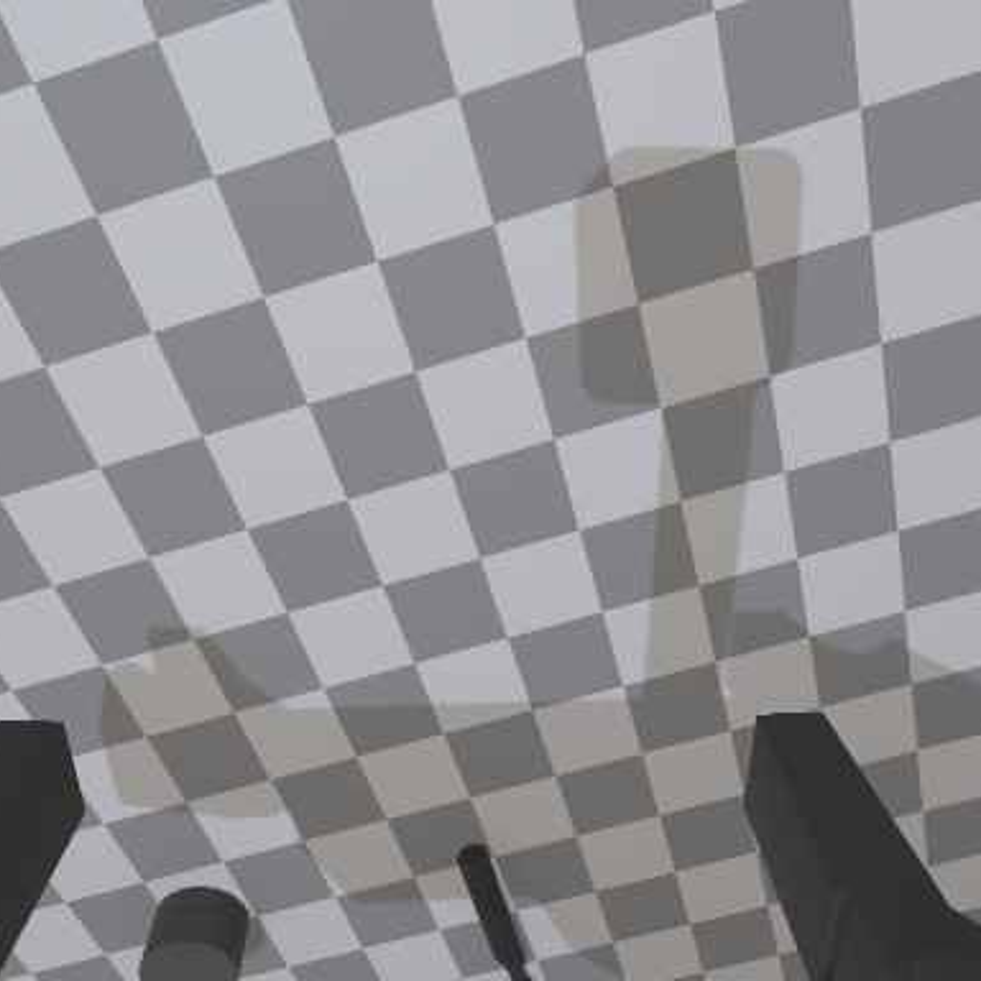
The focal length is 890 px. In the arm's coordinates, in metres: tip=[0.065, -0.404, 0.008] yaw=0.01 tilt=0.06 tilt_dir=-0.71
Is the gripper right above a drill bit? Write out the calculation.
Drill bit: pixel (491, 910)
Going straight down, the gripper lands at: (414, 600)
Gap right in the picture ~ 0.014 m
Gap up in the picture ~ -0.080 m
Picture right, in the arm's axes = (cos(yaw), sin(yaw)) = (cos(0.01), sin(0.01)) = (1.000, 0.010)
Picture up, in the arm's axes = (-sin(yaw), cos(yaw)) = (-0.010, 1.000)
Move = gap right * picture right + gap up * picture up = 0.014 * (1.000, 0.010) + (-0.080) * (-0.010, 1.000) = (0.015, -0.080) m
New position = tip + move = (0.065, -0.404) + (0.015, -0.080) = (0.080, -0.484) m
Distance to move = sqrt(0.015**2 + (-0.080)**2) = 0.081 m
Lined up (within 0.02 m)? 0.081 >= 0.02, so no
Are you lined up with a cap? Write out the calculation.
Cap: pixel (195, 936)
Going straight down, the gripper lands at: (414, 600)
Gap right in the picture ~ -0.050 m
Gap up in the picture ~ -0.077 m
Picture right, in the arm's axes = (cos(yaw), sin(yaw)) = (cos(0.01), sin(0.01)) = (1.000, 0.010)
Picture up, in the arm's axes = (-sin(yaw), cos(yaw)) = (-0.010, 1.000)
Move = gap right * picture right + gap up * picture up = -0.050 * (1.000, 0.010) + (-0.077) * (-0.010, 1.000) = (-0.049, -0.077) m
New position = tip + move = (0.065, -0.404) + (-0.049, -0.077) = (0.016, -0.481) m
Distance to move = sqrt((-0.049)**2 + (-0.077)**2) = 0.091 m
Lined up (within 0.02 m)? 0.091 >= 0.02, so no
